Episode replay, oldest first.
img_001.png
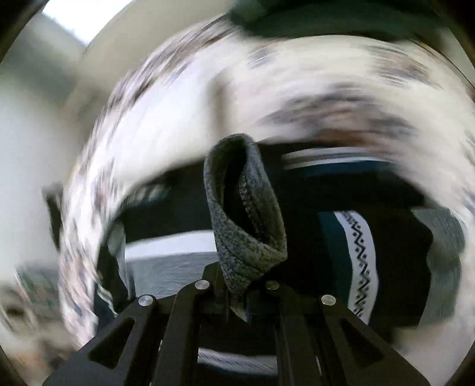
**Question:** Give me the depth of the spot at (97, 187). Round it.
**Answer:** ~34 cm

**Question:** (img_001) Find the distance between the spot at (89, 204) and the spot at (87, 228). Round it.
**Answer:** ~6 cm

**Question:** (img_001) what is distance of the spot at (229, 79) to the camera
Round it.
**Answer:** ~20 cm

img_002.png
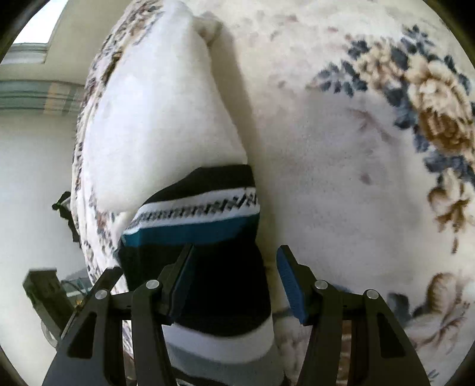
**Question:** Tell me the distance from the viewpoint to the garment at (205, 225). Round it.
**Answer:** ~12 cm

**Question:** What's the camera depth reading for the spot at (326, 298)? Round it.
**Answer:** ~6 cm

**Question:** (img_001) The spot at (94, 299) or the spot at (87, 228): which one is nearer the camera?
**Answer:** The spot at (94, 299)

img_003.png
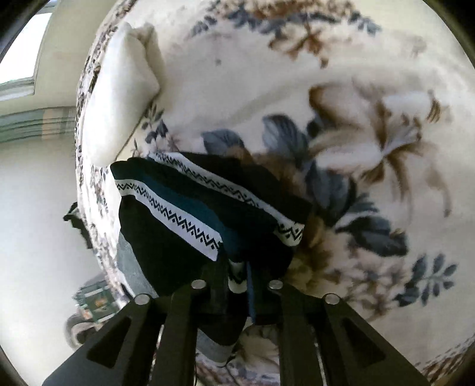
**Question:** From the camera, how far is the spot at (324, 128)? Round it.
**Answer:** ~12 cm

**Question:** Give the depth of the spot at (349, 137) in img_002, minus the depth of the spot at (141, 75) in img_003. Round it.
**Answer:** -9 cm

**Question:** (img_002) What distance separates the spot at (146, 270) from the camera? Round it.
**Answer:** ~14 cm

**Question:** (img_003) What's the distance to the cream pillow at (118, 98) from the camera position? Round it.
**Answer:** ~21 cm

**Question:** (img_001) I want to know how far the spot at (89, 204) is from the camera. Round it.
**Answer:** ~33 cm

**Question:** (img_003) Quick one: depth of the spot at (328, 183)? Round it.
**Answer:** ~13 cm

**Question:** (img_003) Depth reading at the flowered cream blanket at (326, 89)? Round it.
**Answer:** ~11 cm

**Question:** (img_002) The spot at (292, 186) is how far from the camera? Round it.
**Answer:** ~12 cm

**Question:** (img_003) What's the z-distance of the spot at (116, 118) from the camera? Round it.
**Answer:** ~23 cm

